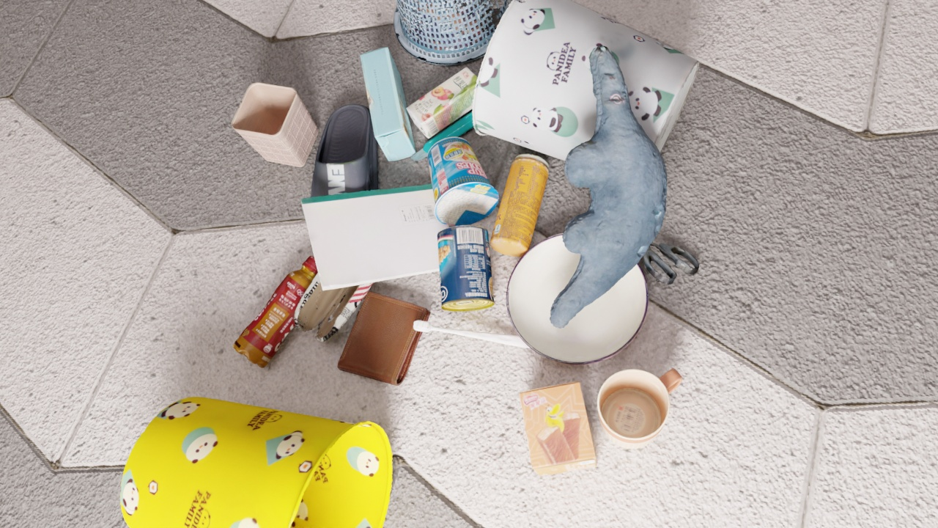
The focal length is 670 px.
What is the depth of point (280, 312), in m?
0.97
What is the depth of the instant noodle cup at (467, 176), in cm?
101.1
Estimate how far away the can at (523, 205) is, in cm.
98.9
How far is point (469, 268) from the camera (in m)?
0.91
